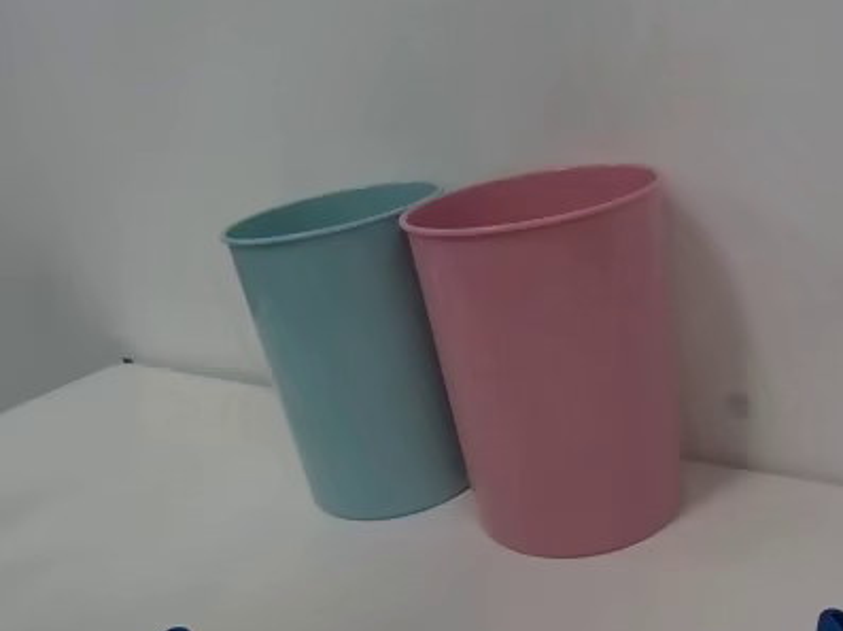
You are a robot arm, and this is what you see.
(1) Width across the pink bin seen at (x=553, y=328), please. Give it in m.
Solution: around 0.15 m
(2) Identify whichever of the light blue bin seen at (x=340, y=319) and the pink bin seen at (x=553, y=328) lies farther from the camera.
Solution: the light blue bin
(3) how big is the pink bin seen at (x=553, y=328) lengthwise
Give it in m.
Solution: around 0.26 m
